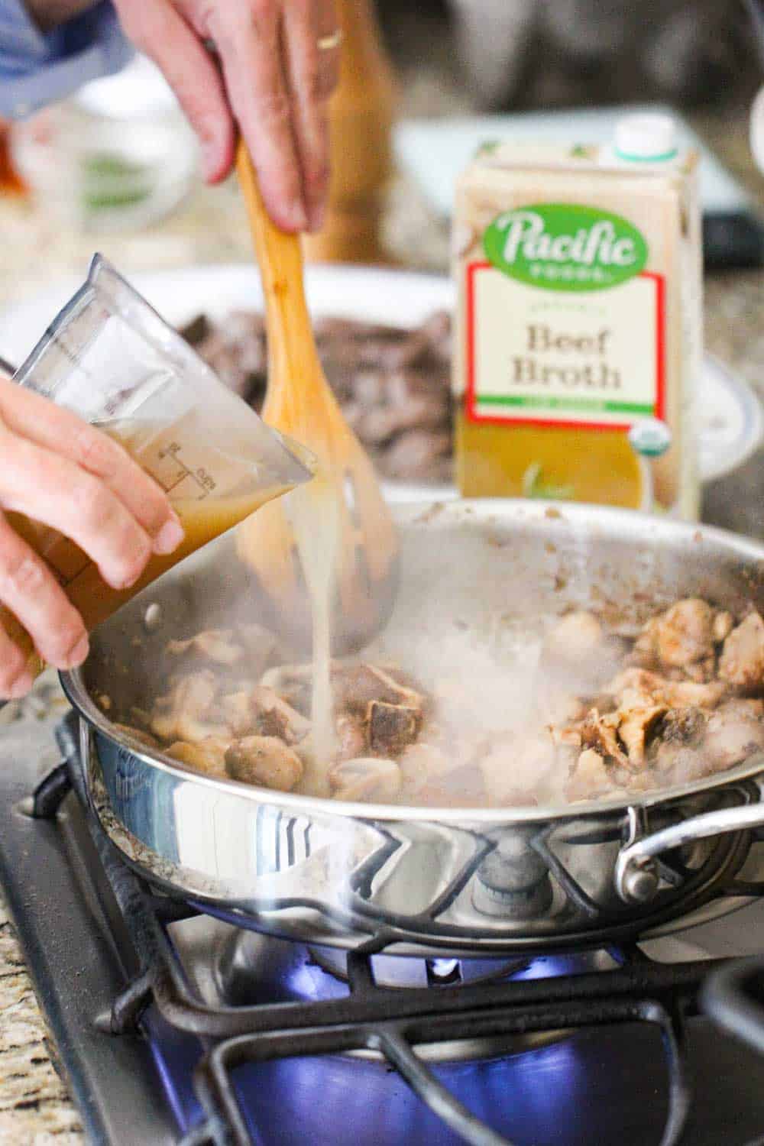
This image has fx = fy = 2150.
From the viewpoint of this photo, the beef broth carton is 100.9 cm away.
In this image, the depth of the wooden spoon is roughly 91.2 cm.
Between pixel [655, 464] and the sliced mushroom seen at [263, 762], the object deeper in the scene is pixel [655, 464].
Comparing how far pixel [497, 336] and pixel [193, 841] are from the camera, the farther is pixel [497, 336].
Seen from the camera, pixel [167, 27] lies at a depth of 91.0 cm.
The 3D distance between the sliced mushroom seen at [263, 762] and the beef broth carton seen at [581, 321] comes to 32.0 cm.
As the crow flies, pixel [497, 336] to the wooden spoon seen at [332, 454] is 15.1 cm.
